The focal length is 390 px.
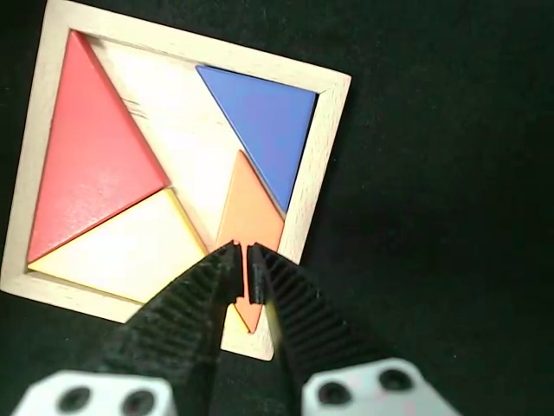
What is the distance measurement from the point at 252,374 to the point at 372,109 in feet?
0.41

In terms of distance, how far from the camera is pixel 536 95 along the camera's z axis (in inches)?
6.09

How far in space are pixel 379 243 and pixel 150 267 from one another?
0.10 meters

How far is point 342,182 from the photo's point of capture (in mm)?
163

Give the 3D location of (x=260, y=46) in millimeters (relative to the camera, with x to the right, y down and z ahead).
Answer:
(-5, -62, 157)

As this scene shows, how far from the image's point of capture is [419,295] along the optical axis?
0.549ft

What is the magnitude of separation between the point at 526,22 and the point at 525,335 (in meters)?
0.13

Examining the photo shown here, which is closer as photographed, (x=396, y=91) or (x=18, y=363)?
(x=396, y=91)

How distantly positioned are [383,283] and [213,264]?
8.2 cm

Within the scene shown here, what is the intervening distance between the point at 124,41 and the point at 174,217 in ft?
0.24

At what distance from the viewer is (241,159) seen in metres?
0.16

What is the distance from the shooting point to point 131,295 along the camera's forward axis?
0.17 metres

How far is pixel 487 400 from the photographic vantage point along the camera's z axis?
17.2 centimetres

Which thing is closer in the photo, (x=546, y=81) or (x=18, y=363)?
(x=546, y=81)

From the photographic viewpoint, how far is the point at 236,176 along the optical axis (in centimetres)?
16.3

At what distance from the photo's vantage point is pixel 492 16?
152 millimetres

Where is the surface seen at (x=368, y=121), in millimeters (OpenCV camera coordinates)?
(39, -32, 159)

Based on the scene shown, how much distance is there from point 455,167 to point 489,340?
2.97 inches

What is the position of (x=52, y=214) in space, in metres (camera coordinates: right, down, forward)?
(-0.093, 0.005, 0.167)

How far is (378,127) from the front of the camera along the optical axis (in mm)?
159

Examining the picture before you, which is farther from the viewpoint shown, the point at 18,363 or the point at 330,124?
the point at 18,363
